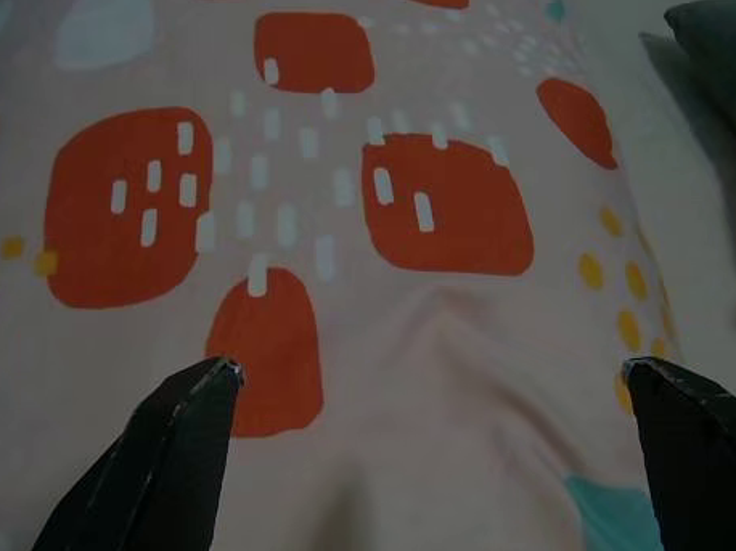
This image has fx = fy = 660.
| closer to camera (the point at (111, 199) vs the point at (614, 543)) | point at (614, 543) |
| can see the patterned cover | YES |
